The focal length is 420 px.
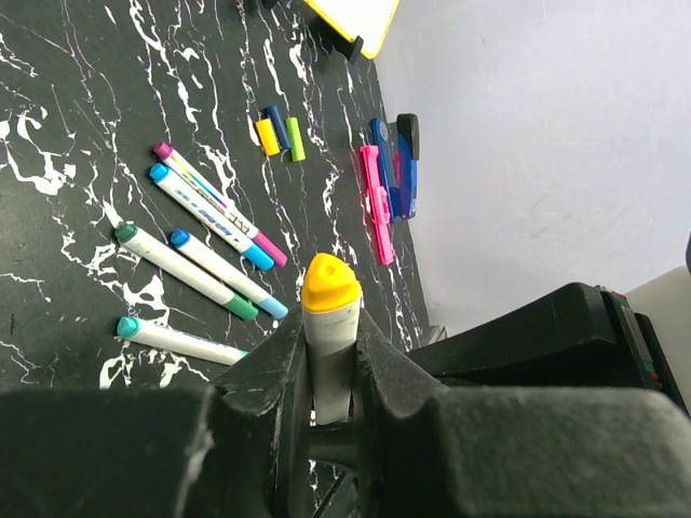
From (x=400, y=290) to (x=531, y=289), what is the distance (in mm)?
220

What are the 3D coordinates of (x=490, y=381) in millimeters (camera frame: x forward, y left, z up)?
(152, -55, -43)

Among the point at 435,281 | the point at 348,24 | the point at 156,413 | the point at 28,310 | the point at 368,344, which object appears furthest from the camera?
the point at 435,281

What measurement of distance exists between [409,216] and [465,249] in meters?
0.148

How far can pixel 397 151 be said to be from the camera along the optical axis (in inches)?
23.95

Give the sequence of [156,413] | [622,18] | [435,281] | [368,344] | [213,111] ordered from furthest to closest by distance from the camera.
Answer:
[435,281] → [622,18] → [213,111] → [368,344] → [156,413]

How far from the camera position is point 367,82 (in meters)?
0.608

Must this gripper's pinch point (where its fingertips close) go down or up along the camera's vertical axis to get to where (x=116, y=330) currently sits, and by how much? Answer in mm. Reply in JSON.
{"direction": "down", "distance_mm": 20}

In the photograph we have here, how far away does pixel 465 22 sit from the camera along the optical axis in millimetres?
610

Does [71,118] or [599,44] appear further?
[599,44]

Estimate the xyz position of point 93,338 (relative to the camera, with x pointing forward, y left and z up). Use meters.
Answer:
(0.225, 0.131, -0.041)

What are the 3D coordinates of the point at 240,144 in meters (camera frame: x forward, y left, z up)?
(0.348, 0.080, 0.097)

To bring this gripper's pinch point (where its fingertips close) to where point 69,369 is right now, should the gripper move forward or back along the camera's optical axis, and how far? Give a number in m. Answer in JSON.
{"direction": "forward", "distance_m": 0.063}

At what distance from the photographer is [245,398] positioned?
7.0cm

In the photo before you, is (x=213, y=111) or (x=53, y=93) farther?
(x=213, y=111)

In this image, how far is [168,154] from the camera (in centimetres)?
27.2

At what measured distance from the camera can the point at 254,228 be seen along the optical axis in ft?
1.103

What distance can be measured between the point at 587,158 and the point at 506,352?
557mm

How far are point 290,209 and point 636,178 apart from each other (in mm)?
485

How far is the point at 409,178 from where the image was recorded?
59.2cm

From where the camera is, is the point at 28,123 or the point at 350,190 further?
the point at 350,190

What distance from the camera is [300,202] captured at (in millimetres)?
418

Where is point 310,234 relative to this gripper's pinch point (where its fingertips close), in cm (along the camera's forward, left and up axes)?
(27.7, 2.6, 4.6)

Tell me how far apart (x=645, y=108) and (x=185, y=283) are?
23.89 inches

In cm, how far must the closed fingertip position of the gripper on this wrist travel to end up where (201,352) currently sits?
16.1

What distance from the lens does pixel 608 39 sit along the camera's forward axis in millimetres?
544

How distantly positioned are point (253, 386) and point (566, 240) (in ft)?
2.153
